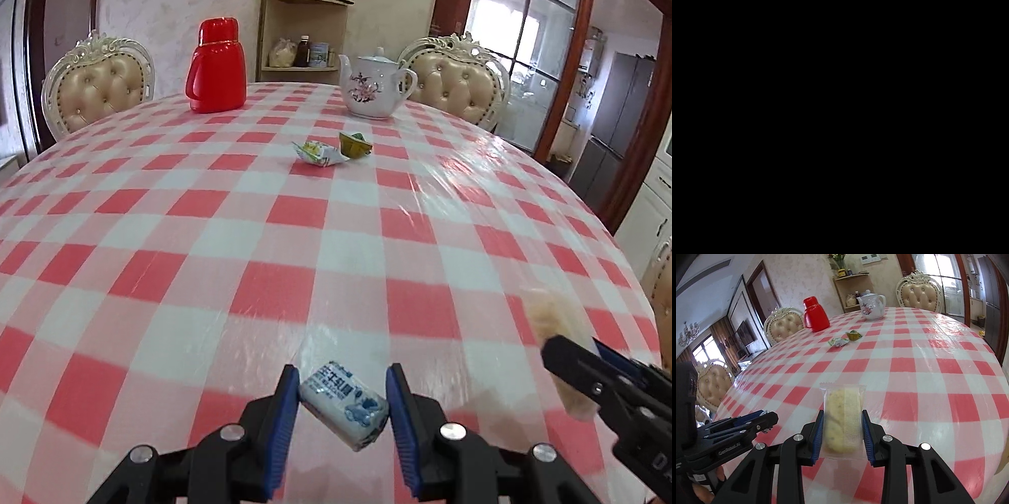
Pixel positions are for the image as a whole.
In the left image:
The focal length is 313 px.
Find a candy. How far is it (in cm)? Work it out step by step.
Location: (344, 408)
Edges: (326, 426), (364, 384)
Size in pixels = √((364 - 326)² + (426 - 384)²) = 57 px
Physical size ≈ 2.1 cm
Depth = focal length × physical size / size in pixels = 313 × 2.1 / 57 = 11.5 cm
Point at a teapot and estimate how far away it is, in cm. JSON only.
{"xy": [375, 86], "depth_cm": 53.9}
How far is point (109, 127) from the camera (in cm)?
52.8
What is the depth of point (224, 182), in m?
0.330
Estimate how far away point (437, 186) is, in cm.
39.1
